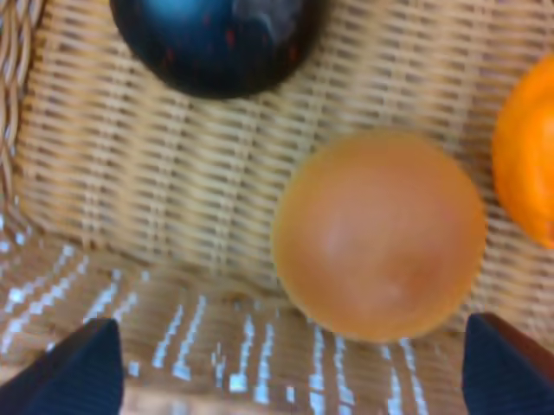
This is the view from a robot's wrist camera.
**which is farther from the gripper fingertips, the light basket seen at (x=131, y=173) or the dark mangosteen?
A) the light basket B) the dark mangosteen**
A

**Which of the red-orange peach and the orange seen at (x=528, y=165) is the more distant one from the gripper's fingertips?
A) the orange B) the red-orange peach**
A

